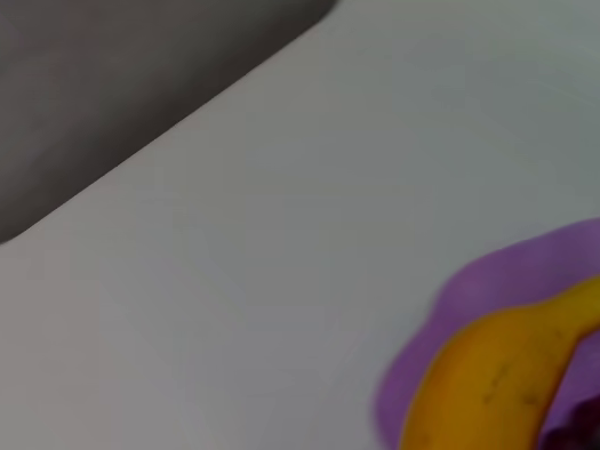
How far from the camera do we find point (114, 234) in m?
0.509

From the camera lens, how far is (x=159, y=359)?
42.5cm

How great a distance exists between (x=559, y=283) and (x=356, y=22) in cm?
31.0

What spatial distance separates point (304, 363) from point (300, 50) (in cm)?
28.8

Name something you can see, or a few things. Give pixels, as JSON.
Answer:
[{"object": "banana", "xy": [490, 400]}]

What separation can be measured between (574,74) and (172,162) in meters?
0.293

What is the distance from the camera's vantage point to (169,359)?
42.3cm

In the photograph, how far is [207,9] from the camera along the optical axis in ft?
1.856

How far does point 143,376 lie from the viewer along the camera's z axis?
42.1 centimetres

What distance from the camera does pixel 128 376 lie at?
42.4 centimetres

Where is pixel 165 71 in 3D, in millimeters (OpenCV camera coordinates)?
(-110, -125, 574)

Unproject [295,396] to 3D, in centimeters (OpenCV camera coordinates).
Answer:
(-0.2, 9.4, 37.9)

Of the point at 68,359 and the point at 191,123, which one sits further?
the point at 191,123

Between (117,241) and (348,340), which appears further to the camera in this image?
(117,241)

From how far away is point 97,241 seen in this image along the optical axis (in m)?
0.510

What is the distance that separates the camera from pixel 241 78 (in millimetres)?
582

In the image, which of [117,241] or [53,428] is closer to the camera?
[53,428]

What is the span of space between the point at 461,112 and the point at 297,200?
12.6 centimetres
